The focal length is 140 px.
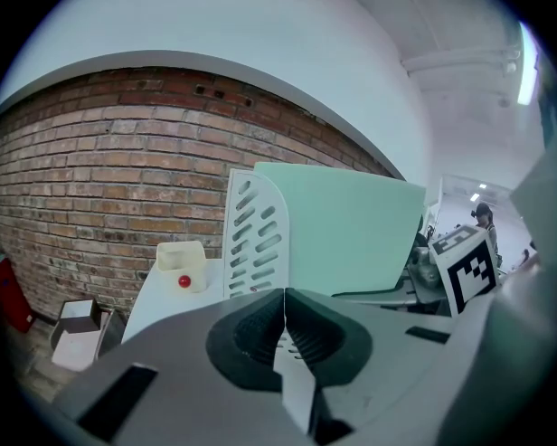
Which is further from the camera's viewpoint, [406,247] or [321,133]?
[321,133]

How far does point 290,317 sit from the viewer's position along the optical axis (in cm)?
9.6

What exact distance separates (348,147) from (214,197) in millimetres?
803

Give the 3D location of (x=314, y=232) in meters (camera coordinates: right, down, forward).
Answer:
(0.043, 0.011, 0.160)

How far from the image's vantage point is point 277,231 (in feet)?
0.552

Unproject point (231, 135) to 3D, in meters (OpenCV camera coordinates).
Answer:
(-0.178, -0.335, 0.454)

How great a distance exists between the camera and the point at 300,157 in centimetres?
60.7

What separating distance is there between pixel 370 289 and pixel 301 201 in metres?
0.135

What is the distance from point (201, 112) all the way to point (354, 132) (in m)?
0.706

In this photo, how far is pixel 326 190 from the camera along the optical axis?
151 mm

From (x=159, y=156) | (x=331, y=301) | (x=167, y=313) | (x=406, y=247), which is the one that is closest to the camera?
(x=331, y=301)

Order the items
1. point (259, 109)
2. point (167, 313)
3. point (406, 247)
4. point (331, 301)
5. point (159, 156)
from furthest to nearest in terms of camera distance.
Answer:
point (259, 109) → point (159, 156) → point (167, 313) → point (406, 247) → point (331, 301)

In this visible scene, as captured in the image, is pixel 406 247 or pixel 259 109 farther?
pixel 259 109

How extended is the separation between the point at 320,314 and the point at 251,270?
14.7 centimetres

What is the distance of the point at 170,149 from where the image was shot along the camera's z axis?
1.231ft

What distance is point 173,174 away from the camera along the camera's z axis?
0.404 m

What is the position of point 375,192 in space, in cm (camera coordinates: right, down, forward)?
(10.7, -3.4, 12.9)

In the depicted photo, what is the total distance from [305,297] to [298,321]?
0.062 feet

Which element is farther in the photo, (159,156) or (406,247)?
(159,156)

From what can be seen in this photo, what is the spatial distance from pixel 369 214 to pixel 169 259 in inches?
16.36

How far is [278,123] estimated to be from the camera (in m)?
0.514

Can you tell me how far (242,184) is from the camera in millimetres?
185

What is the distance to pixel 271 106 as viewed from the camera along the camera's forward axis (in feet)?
1.561
